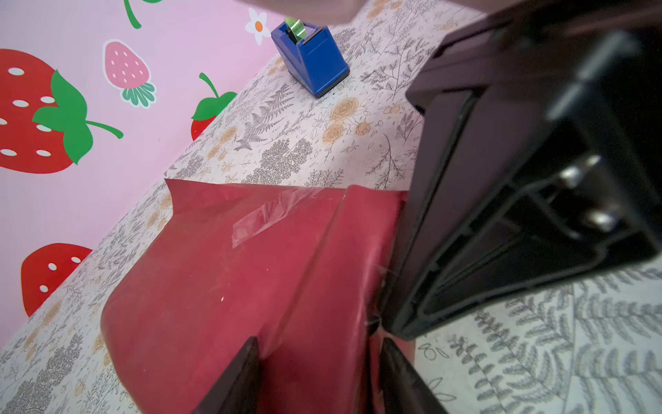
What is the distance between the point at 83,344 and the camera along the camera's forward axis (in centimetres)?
30.3

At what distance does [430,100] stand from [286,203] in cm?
8.6

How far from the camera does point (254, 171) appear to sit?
0.324 metres

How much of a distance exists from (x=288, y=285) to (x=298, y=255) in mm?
14

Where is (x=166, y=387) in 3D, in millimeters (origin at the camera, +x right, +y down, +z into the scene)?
(-74, 76, 110)

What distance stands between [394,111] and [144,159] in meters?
0.503

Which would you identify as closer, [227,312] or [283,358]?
[283,358]

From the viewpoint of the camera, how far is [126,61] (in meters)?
0.421

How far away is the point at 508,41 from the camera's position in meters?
0.063

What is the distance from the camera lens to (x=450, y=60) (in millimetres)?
83

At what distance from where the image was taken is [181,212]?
189 mm

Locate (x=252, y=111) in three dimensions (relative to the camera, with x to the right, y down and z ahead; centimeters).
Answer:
(-13.0, -18.4, 43.5)

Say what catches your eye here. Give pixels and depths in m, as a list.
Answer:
- floral-print desk (322, 142): 0.286 m

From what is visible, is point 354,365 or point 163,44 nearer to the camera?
point 354,365

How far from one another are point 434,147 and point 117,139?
22.86 inches

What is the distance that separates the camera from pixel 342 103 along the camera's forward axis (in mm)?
309

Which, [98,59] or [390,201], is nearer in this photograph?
[390,201]

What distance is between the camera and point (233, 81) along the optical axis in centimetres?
54.1
